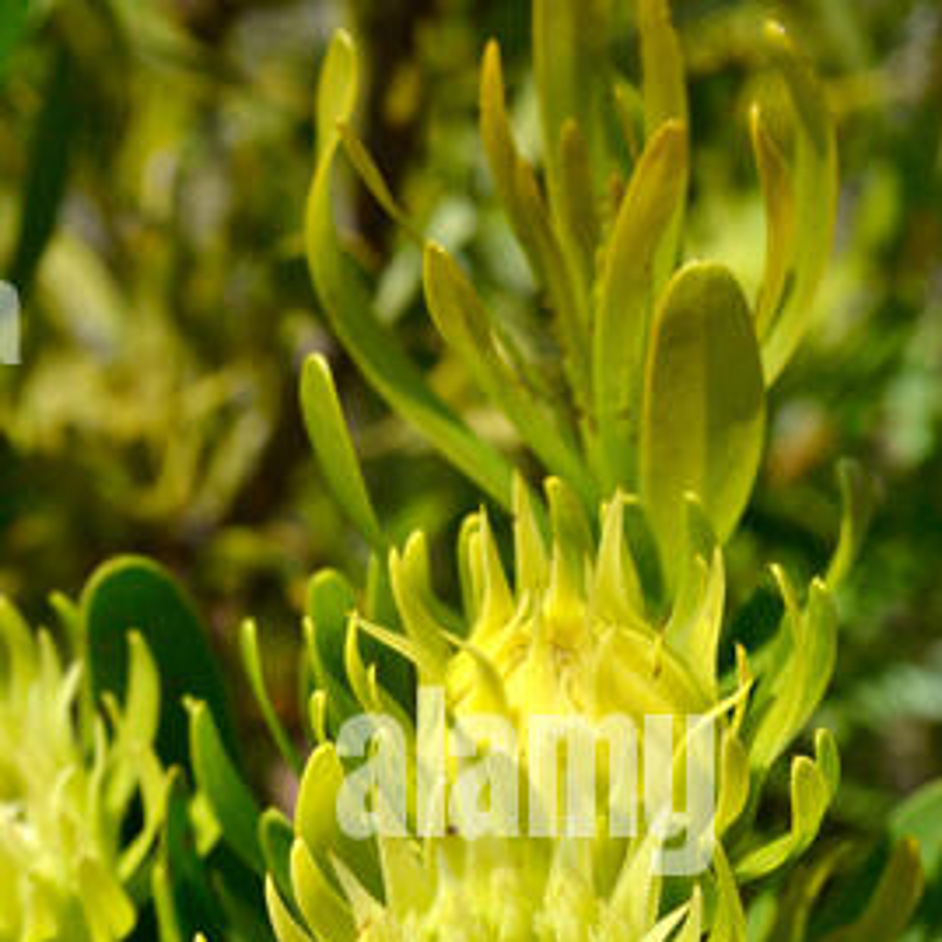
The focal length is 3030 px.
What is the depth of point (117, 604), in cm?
29.1
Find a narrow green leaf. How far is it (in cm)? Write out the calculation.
Pixel: (635, 295)
Endpoints: (607, 485), (663, 127)
Size in pixels = sqrt((663 - 607)**2 + (485 - 127)**2) = 362 px
True size ~ 3.1 cm
Depth = focal length * true size / size in pixels = 3030 * 3.1 / 362 = 25.9 cm
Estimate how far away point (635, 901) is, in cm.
24.8
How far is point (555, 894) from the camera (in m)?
0.253
